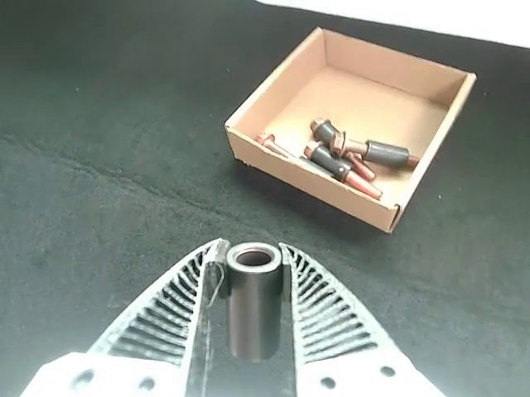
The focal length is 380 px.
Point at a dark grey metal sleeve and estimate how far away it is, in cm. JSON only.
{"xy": [252, 306], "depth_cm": 12.4}
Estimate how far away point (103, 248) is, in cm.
32.9
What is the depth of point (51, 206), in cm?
37.0
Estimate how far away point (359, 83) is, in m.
0.38
